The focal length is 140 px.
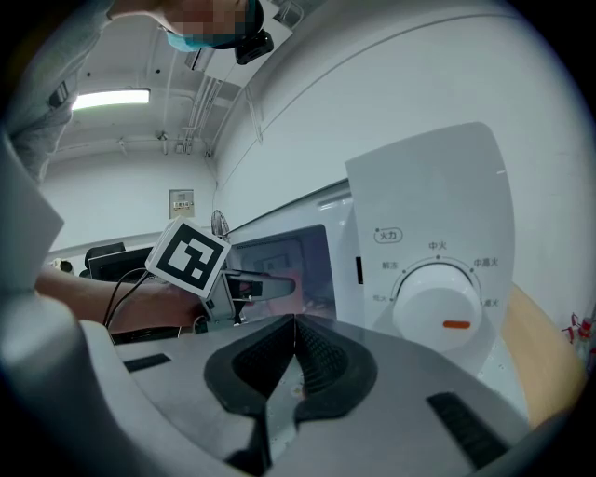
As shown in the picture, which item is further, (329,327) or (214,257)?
(214,257)

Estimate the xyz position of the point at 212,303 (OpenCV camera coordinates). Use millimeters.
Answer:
(-95, 66, 135)

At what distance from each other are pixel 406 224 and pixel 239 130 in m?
2.251

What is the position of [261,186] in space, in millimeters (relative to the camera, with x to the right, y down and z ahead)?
(-374, -566, 1329)

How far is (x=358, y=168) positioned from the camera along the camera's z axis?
68mm

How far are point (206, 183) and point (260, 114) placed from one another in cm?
163.7

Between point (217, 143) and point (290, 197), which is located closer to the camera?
point (290, 197)

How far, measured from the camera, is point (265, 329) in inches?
3.13

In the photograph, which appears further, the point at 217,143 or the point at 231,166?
the point at 217,143

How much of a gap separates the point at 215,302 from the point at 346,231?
154 mm

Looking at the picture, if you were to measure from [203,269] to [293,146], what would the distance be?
1137mm

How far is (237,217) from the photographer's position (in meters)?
1.810

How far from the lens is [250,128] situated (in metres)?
1.347

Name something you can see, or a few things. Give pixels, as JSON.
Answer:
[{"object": "dial", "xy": [437, 313]}]

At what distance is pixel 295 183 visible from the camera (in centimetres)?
101.1

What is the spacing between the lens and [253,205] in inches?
57.91

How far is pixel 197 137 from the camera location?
175.6 centimetres

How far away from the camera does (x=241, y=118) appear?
57.06 inches
